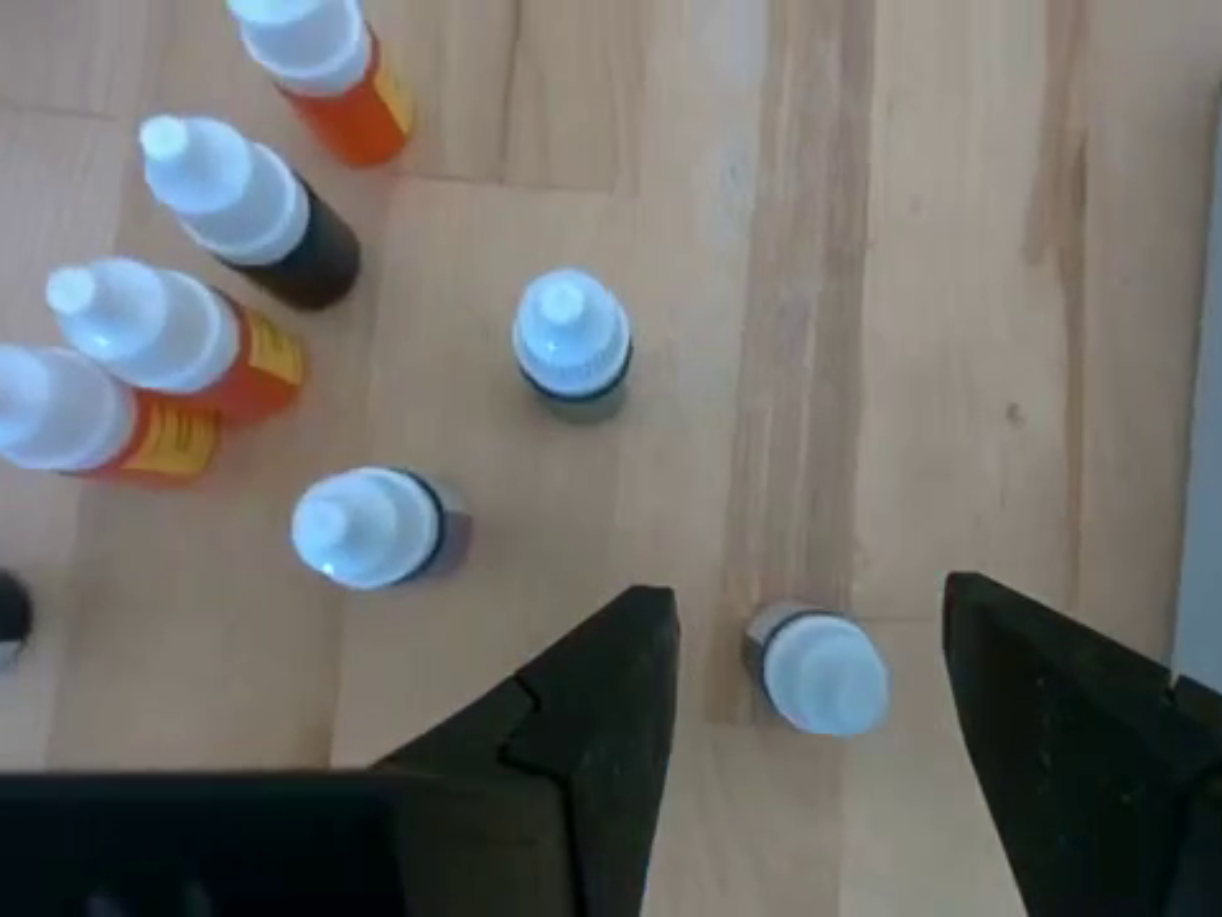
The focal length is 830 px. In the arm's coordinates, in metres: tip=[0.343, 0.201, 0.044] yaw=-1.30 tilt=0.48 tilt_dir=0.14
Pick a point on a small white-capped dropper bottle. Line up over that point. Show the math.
Small white-capped dropper bottle: pixel (813, 668)
Going straight down, the gripper lands at: (777, 589)
Error right in the image ≈ 0.001 m
Error up in the image ≈ -0.010 m
Image right, in the arm's axes = (cos(yaw), sin(yaw)) = (cos(-1.30), sin(-1.30)) = (0.267, -0.964)
Image up, in the arm's axes = (-sin(yaw), cos(yaw)) = (0.964, 0.267)
Move = error right · image right + error up · image up = 0.001 · (0.267, -0.964) + (-0.010) · (0.964, 0.267) = (-0.009, -0.004) m
Goal = tip + move = (0.343, 0.201) + (-0.009, -0.004) = (0.334, 0.197) m
Distance to move = √((-0.009)² + (-0.004)²) = 0.010 m
Lined up already (within 0.02 m)? 0.010 < 0.02, so yes
